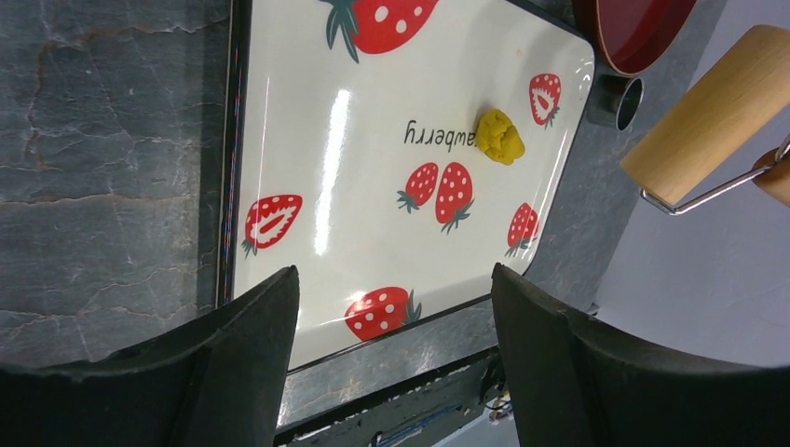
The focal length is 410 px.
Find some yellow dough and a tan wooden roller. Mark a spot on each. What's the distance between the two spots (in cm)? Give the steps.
Yellow dough: pixel (497, 139), depth ≈ 30.4 cm
Tan wooden roller: pixel (739, 95), depth ≈ 20.8 cm
Gap across the image ≈ 10.3 cm
Depth gap = 30.4 − 20.8 = 9.6 cm
Distance = √(gap across the image² + depth gap²) = √(10.3² + 9.6²) = 14.1 cm
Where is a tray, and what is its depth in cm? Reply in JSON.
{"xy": [374, 200], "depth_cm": 27.8}
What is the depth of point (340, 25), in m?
0.212
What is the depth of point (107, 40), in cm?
15.4
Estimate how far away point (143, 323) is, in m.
0.206
